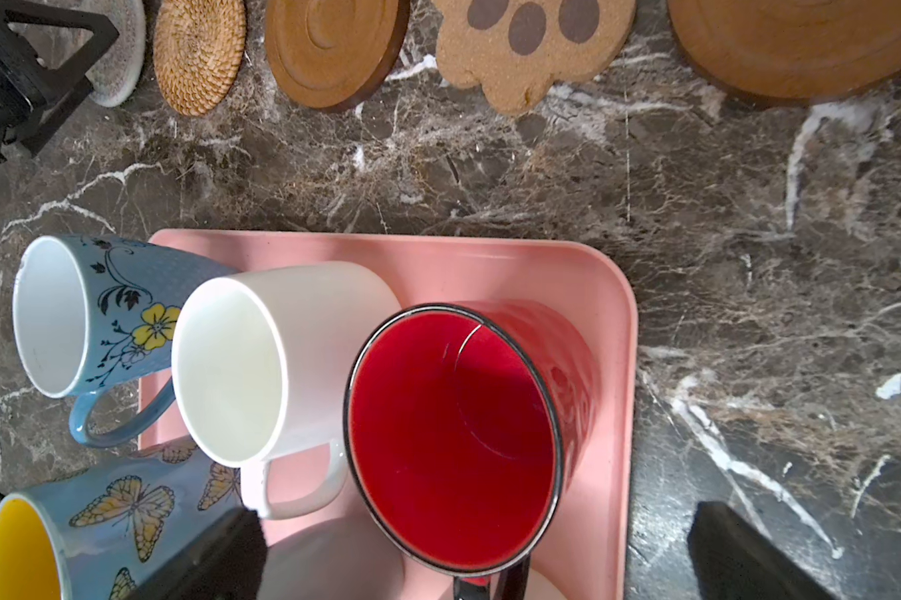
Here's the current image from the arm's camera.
<question>How much left-right adjustment before the fingers are lined up with the all-red cup at column 455, row 431?</question>
<answer>left: 0.009 m</answer>
<question>Given the gripper's current pointing direction, how far ahead of the fingertips is the all-red cup at column 455, row 431?
a) 0.110 m
b) 0.235 m
c) 0.503 m</question>
<answer>a</answer>
